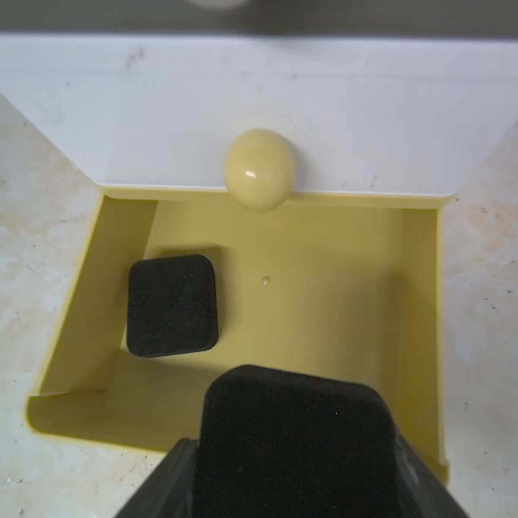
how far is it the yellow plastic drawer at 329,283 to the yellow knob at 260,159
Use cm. 11.7 cm.
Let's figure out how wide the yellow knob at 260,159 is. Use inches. 1.1 in.
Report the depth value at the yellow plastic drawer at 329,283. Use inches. 8.2 in.
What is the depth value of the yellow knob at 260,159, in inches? 4.2 in.
